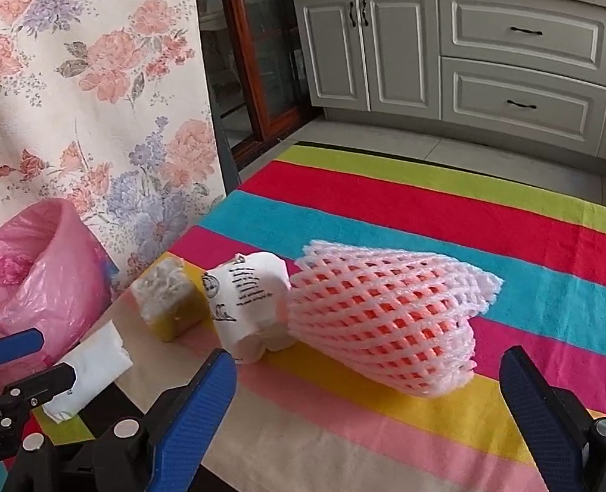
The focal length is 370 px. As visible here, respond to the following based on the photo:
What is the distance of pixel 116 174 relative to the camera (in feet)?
1.756

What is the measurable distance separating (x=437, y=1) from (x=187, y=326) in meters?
1.535

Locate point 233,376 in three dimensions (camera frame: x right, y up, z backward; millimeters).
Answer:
(-24, -43, -117)

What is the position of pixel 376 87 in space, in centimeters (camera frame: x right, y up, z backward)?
(33.6, 78.2, -166.5)

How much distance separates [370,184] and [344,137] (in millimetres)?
1549

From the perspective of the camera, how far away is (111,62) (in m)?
0.453

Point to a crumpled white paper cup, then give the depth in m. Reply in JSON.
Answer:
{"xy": [246, 304], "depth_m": 0.220}

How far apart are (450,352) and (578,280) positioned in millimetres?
160

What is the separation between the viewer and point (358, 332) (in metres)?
0.166

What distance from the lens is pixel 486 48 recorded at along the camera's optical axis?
1.198 m

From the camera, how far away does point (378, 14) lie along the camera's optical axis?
54.88 inches

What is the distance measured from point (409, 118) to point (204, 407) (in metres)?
1.802

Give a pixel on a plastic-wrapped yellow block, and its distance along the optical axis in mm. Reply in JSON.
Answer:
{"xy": [168, 304], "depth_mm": 265}

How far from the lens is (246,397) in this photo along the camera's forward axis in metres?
0.224

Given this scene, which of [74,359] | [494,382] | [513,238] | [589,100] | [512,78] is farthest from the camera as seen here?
[512,78]

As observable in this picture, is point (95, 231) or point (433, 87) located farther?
point (433, 87)

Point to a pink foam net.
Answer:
(389, 315)

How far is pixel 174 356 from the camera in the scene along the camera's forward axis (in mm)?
263

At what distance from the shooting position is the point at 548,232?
0.870ft

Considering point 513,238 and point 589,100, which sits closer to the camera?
point 513,238
